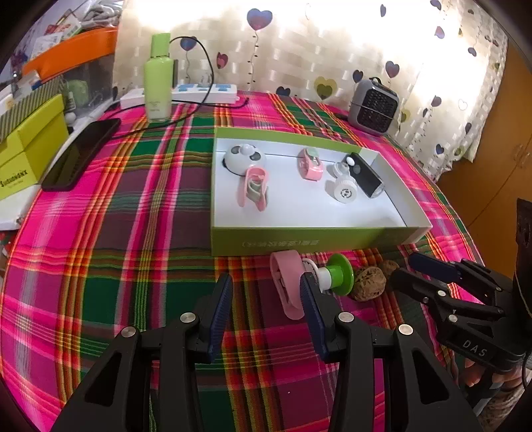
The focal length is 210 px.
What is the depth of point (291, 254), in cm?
14.1
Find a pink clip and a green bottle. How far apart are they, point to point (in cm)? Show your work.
Pink clip: pixel (287, 267), depth ≈ 13.4 cm
Green bottle: pixel (158, 68), depth ≈ 19.8 cm
Difference across the image ≈ 30.5 cm
Depth difference = 19.8 − 13.4 = 6.4 cm
Straight-line distance = √(difference across the image² + depth difference²) = √(30.5² + 6.4²) = 31.2 cm
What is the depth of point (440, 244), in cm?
22.1
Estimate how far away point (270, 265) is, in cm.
14.9
